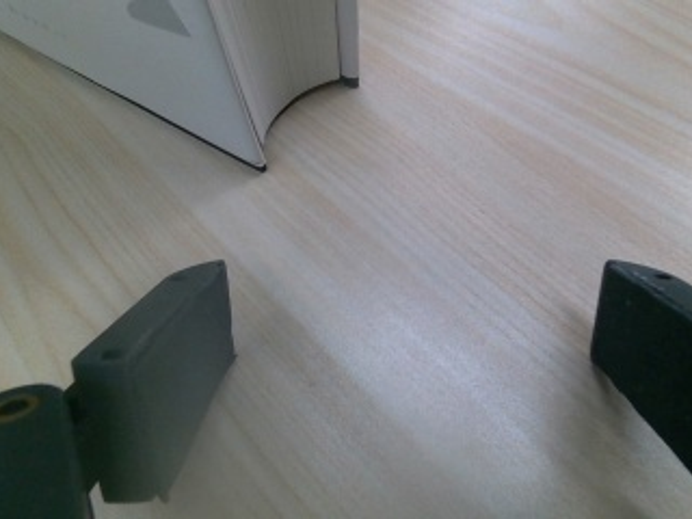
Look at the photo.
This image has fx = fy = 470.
How far is the book at x=182, y=52 from where the picture was taken? Report lengths in inches. Number only.
4.4
Quick check: how far is the book at x=182, y=52 from the spot at pixel x=394, y=336? Report lengths in inches. Number only.
3.2
Depth ordering question: the spot at pixel x=647, y=96 in front of the spot at pixel x=394, y=336 relative to the camera?
No.
Can you tell how far the spot at pixel x=619, y=487 is from the camera? Report lengths in inches. Number only.
3.5
